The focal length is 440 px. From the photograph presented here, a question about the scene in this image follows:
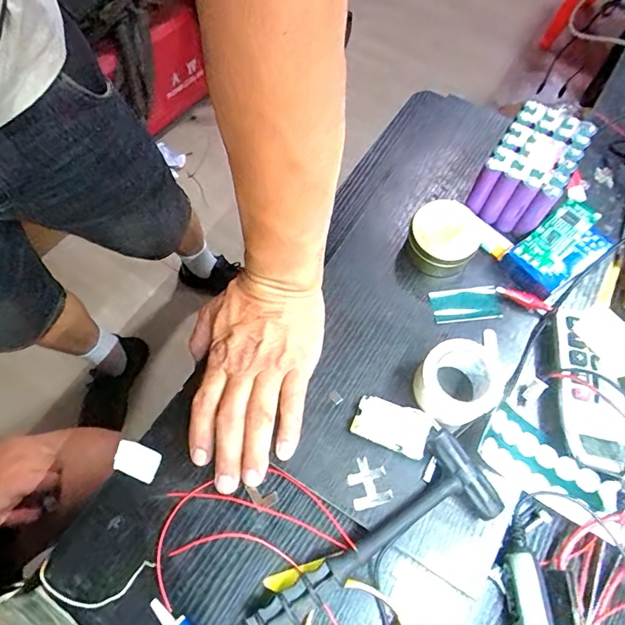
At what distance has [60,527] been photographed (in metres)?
0.610

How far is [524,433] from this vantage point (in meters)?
0.364

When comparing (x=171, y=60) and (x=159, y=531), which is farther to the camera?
(x=171, y=60)

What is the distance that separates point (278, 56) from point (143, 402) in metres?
1.126

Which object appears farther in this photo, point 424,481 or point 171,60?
point 171,60

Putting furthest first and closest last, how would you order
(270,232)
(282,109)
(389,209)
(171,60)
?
(171,60), (389,209), (270,232), (282,109)

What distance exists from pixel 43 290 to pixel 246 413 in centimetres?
58.0

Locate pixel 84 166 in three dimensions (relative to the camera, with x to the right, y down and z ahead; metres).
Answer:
(-0.288, -0.185, 0.556)

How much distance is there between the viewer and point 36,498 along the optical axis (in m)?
0.558

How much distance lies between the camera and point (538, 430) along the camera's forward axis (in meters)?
0.366

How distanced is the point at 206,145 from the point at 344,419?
4.051 feet

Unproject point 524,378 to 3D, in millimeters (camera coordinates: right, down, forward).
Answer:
(193, 60, 402)

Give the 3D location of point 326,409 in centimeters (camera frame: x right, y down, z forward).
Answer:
(1.2, 8.3, 37.6)

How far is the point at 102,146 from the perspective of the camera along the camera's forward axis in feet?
1.825

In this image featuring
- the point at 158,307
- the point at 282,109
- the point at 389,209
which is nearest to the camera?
the point at 282,109

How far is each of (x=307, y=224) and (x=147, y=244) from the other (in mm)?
518

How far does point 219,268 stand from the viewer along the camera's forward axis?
114.7 centimetres

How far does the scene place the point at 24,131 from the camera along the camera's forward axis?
477 mm

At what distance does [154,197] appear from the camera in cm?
70.1

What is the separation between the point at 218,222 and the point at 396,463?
1.203 metres

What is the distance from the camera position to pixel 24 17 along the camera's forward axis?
0.411 meters

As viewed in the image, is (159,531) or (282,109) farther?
(159,531)

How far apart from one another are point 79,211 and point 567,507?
63.9 cm
